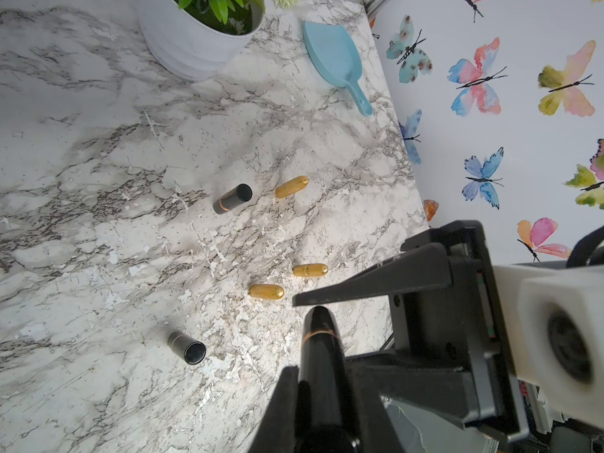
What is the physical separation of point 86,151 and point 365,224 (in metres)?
0.45

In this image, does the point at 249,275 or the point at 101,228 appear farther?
the point at 249,275

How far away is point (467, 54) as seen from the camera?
22.99 inches

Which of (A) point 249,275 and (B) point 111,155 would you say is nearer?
(B) point 111,155

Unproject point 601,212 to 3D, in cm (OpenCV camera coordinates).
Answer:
(62.1, -2.9, 49.2)

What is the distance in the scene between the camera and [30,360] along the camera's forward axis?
0.24 meters

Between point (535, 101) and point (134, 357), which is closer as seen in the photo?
point (134, 357)

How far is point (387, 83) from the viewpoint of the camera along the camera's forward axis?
2.195 ft

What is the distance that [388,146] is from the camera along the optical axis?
2.094 ft

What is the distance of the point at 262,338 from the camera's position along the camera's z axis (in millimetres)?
374

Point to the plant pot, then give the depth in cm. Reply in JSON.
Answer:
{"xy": [195, 40], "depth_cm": 28.0}

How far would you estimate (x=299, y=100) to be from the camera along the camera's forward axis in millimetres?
480

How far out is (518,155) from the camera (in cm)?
56.7

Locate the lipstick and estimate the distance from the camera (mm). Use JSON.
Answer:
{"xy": [320, 355], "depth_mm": 99}

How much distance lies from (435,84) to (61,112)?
736mm

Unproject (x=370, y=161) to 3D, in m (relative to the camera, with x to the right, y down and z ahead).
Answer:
(0.158, -0.138, 0.584)

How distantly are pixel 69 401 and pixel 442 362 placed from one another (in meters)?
0.33

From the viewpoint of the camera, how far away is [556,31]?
469mm

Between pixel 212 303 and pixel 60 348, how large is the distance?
0.14 meters
